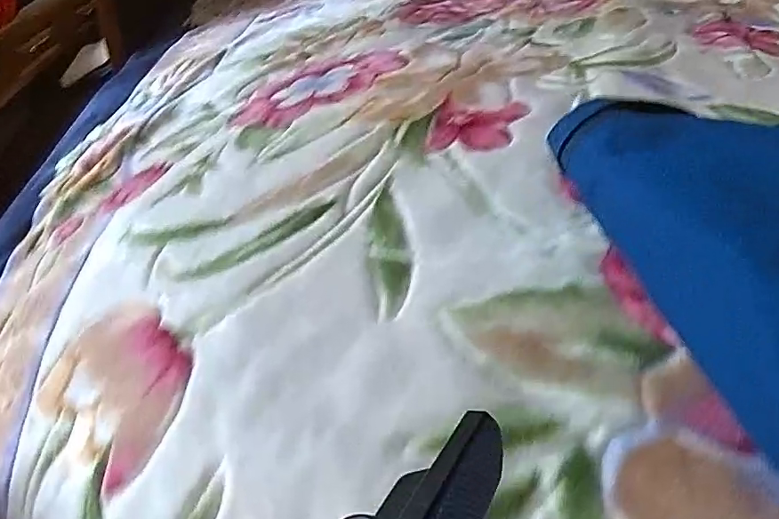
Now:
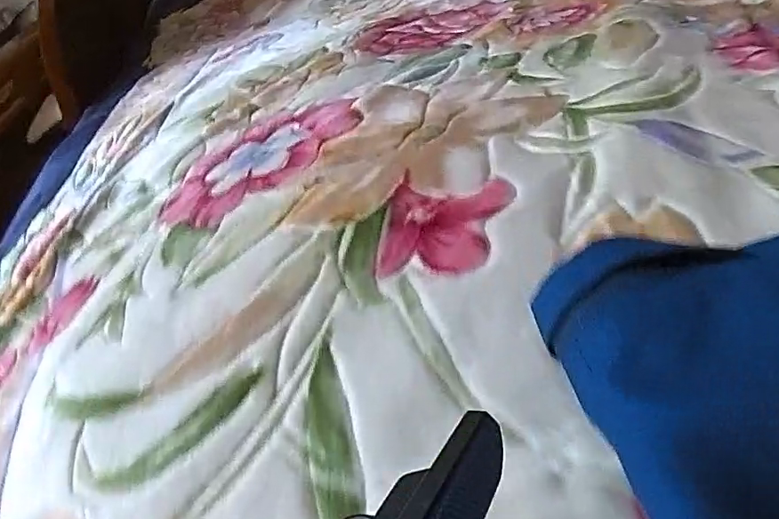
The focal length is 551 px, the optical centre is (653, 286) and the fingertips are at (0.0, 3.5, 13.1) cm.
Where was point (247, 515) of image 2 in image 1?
[316, 282]
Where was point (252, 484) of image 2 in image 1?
[324, 261]
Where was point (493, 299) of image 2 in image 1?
[515, 162]
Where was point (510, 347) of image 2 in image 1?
[526, 184]
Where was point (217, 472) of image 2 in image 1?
[293, 258]
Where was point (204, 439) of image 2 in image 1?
[282, 240]
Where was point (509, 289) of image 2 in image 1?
[528, 156]
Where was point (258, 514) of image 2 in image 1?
[326, 276]
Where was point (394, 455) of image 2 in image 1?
[438, 239]
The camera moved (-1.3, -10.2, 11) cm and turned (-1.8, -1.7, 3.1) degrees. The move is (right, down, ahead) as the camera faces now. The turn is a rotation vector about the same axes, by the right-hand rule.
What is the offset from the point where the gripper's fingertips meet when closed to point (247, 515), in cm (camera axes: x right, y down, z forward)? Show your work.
Same point in image 1: (316, 282)
Lens distortion: too large to triangulate
Depth ≈ 17.3 cm
Right of the camera ≈ -17.4 cm
Down from the camera ≈ 9.9 cm
From the fingertips = (right, down, depth) − fingertips = (-17.4, 9.9, 17.3) − (0.0, 3.5, 13.1) = (-17.4, 6.4, 4.2) cm
Between the fingers? no
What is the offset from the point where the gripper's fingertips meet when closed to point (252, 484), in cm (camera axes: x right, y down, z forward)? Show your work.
Same point in image 1: (324, 261)
Lens distortion: too large to triangulate
Depth ≈ 18.4 cm
Right of the camera ≈ -17.7 cm
Down from the camera ≈ 8.8 cm
From the fingertips = (right, down, depth) − fingertips = (-17.7, 8.8, 18.4) − (0.0, 3.5, 13.1) = (-17.7, 5.3, 5.3) cm
Between the fingers? no
